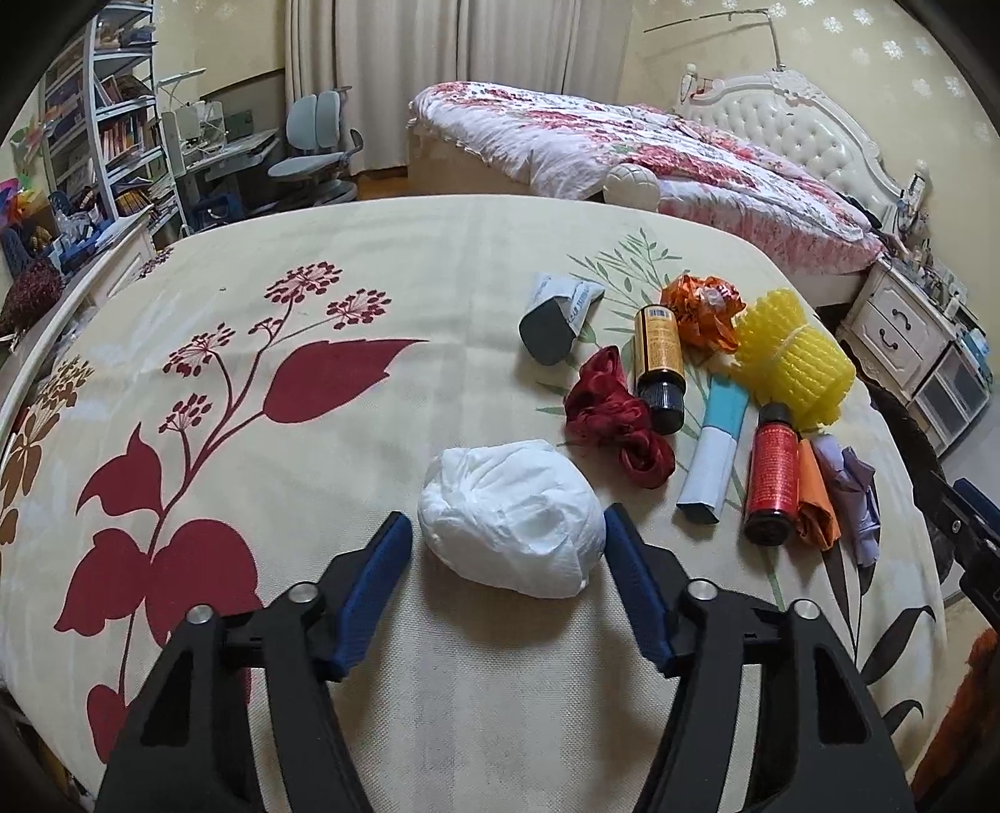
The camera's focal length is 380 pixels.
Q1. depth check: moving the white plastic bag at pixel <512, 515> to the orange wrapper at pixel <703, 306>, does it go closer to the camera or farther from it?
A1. Farther

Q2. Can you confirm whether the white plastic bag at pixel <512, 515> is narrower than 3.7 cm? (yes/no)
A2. No

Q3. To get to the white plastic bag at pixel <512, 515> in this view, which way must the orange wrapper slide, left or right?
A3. Left

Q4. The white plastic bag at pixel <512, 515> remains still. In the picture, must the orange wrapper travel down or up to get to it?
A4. Down

